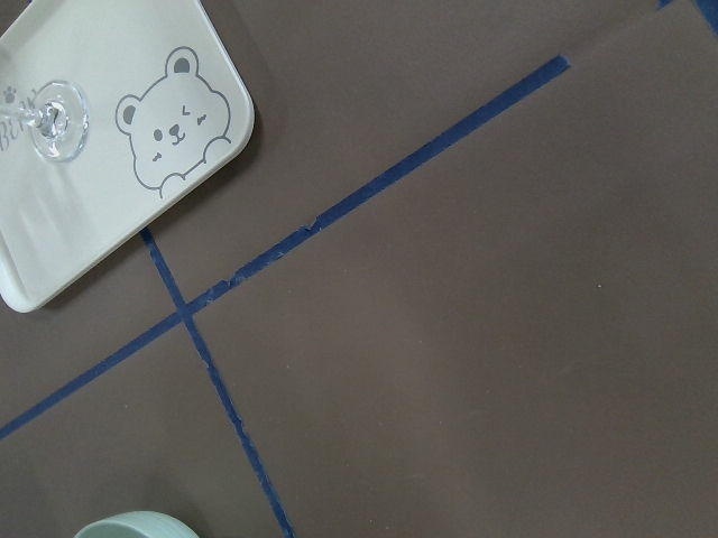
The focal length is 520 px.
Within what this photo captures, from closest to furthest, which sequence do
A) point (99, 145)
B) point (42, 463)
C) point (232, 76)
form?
point (232, 76)
point (99, 145)
point (42, 463)

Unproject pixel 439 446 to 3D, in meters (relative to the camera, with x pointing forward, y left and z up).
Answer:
(0.343, -0.052, -0.119)

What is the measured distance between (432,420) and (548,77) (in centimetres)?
22.6

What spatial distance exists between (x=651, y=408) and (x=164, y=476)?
14.52 inches

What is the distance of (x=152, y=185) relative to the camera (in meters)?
0.416

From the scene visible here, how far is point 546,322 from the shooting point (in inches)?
12.34

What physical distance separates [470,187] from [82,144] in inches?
13.02

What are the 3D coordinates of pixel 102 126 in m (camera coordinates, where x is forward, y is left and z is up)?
(0.432, 0.215, 0.118)

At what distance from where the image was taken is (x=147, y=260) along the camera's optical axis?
16.73 inches

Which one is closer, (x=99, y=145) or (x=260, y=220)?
(x=260, y=220)

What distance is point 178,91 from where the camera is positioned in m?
0.400

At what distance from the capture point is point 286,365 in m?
0.382

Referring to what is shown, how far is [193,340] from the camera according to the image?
41.2 cm

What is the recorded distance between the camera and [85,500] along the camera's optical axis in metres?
0.468

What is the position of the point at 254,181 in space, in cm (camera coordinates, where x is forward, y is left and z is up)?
(38.3, 7.8, 6.4)

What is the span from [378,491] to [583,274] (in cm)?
20.1

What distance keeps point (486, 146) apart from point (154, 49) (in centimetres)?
27.3

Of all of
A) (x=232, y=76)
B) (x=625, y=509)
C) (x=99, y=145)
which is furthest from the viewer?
(x=99, y=145)

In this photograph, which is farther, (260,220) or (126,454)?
(126,454)

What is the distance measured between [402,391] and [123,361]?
0.247 metres

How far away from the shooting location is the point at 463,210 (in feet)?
1.074

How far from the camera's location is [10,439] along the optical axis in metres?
0.502

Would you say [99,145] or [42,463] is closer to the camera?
[99,145]
